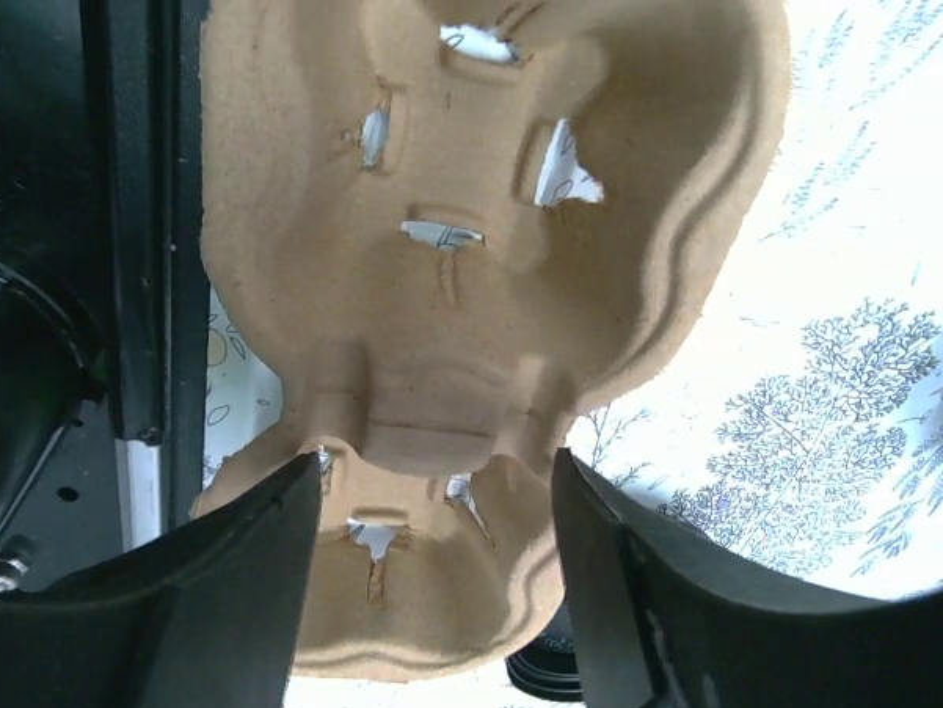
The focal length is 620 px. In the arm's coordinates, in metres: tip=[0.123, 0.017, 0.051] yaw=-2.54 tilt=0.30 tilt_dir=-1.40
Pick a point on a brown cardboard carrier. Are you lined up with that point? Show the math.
Brown cardboard carrier: at (432, 364)
Where the gripper would land: (435, 462)
Offset right in the picture ~ 0.000 m
Offset up in the picture ~ 0.028 m
Picture right, in the arm's axes = (cos(yaw), sin(yaw)) = (cos(-2.54), sin(-2.54)) = (-0.824, -0.566)
Picture up, in the arm's axes = (-sin(yaw), cos(yaw)) = (0.566, -0.824)
Move = offset right * picture right + offset up * picture up = 0.000 * (-0.824, -0.566) + 0.028 * (0.566, -0.824) = (0.016, -0.023) m
New position = tip + move = (0.123, 0.017) + (0.016, -0.023) = (0.139, -0.006) m
Distance to move = sqrt(0.016**2 + (-0.023)**2) = 0.028 m
Lined up (within 0.02 m)? 0.028 >= 0.02, so no
